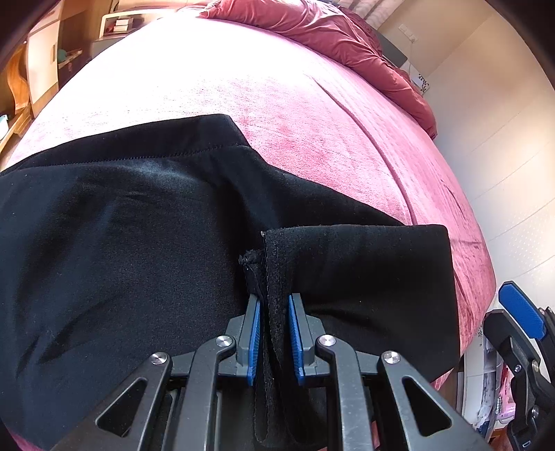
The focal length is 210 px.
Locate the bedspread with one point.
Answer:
[194,59]

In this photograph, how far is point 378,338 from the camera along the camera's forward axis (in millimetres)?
140

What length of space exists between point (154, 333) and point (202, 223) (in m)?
0.070

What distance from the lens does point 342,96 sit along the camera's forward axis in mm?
387

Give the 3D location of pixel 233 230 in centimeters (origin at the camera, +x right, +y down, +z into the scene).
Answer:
(-2.4, -0.7, 13.1)

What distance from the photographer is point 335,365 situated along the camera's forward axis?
62mm

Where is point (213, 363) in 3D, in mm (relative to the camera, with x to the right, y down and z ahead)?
(-21, 42, 64)

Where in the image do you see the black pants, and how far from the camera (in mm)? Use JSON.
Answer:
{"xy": [121, 242], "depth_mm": 98}

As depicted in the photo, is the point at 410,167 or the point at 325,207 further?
the point at 410,167

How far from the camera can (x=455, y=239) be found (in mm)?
386

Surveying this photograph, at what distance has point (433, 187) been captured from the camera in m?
0.429

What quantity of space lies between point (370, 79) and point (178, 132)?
114.2cm

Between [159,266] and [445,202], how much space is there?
2.185 ft

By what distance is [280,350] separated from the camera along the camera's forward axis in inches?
4.22

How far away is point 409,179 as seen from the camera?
339 millimetres

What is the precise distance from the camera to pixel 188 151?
0.132 metres

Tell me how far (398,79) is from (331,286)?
1.316 m

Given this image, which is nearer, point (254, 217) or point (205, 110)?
point (254, 217)

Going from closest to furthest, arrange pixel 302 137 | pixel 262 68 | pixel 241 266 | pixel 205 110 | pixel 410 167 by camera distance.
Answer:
pixel 241 266 → pixel 205 110 → pixel 302 137 → pixel 262 68 → pixel 410 167
